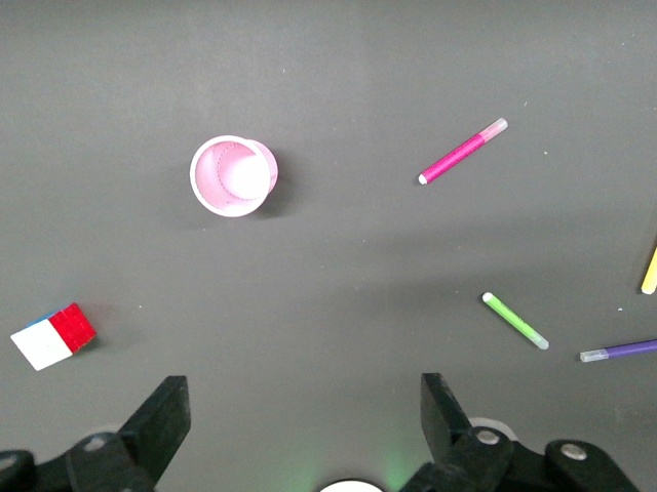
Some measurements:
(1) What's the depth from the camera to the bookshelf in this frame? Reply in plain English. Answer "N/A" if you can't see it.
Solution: N/A
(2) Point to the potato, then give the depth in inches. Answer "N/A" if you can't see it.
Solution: N/A
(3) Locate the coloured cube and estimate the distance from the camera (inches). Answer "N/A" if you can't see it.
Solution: (53, 334), 21.1 inches
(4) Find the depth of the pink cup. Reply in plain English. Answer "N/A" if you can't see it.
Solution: The distance between the lens and the pink cup is 21.1 inches.
